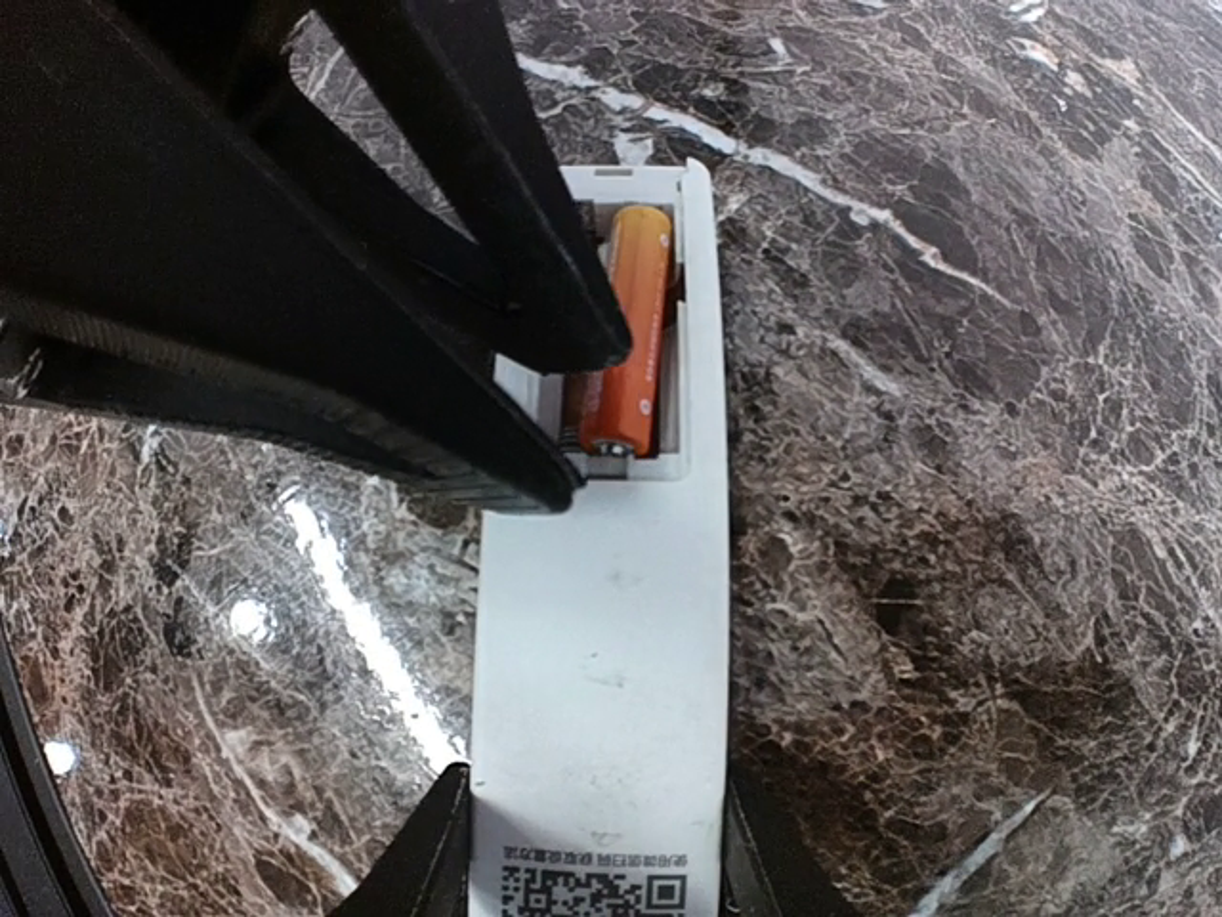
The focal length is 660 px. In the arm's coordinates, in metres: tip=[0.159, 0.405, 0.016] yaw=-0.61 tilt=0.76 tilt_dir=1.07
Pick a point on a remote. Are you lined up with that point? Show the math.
Remote: at (602, 650)
Where the gripper would land, going straight down: (595, 792)
Gap right in the image: about 0.003 m
Gap up in the image: about 0.023 m
Image right, in the arm's axes = (cos(yaw), sin(yaw)) = (cos(-0.61), sin(-0.61)) = (0.820, -0.573)
Image up, in the arm's axes = (-sin(yaw), cos(yaw)) = (0.573, 0.820)
Move = gap right * image right + gap up * image up = 0.003 * (0.820, -0.573) + 0.023 * (0.573, 0.820) = (0.016, 0.017) m
Goal = tip + move = (0.159, 0.405) + (0.016, 0.017) = (0.175, 0.422) m
Length of the move = sqrt(0.016^2 + 0.017^2) = 0.023 m
Lined up (within 0.02 m)? 0.023 >= 0.02, so no
